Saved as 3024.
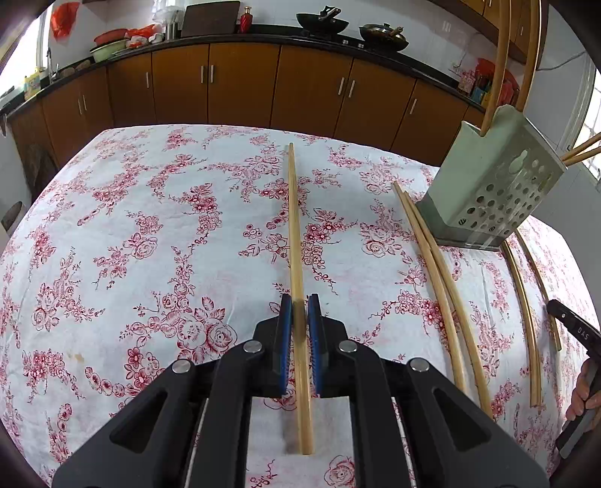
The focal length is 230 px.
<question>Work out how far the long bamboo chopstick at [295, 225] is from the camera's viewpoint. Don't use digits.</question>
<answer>sixteen centimetres</answer>
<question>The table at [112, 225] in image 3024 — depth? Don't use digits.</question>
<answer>fourteen centimetres</answer>
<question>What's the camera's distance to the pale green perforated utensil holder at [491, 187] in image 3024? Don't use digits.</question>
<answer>fourteen centimetres</answer>
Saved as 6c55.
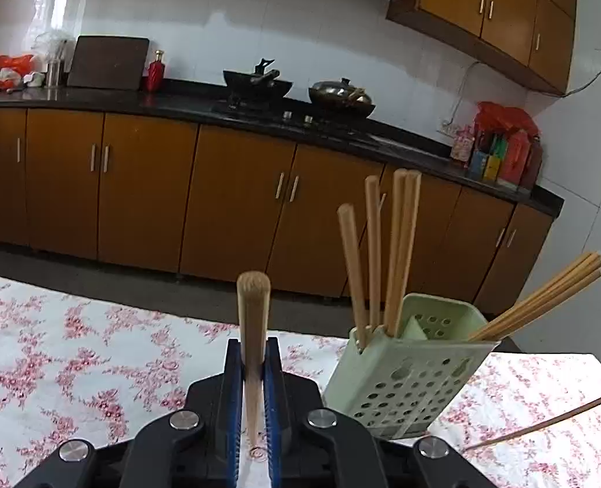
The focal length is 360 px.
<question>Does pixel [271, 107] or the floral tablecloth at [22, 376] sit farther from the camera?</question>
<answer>pixel [271, 107]</answer>
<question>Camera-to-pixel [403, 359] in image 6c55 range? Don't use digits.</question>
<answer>twenty-six centimetres</answer>
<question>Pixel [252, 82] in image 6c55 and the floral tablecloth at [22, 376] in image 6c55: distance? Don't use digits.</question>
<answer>one hundred thirty-seven centimetres</answer>
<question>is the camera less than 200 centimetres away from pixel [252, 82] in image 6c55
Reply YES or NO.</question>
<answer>YES</answer>
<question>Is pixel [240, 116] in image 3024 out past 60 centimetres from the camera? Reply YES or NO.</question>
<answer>YES</answer>
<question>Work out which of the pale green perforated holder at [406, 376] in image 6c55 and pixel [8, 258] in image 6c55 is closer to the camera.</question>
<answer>the pale green perforated holder at [406, 376] in image 6c55</answer>
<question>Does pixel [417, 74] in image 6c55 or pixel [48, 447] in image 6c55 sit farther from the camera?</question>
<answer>pixel [417, 74] in image 6c55</answer>
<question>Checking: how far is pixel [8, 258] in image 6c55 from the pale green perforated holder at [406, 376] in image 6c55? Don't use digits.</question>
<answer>one hundred eighty centimetres</answer>
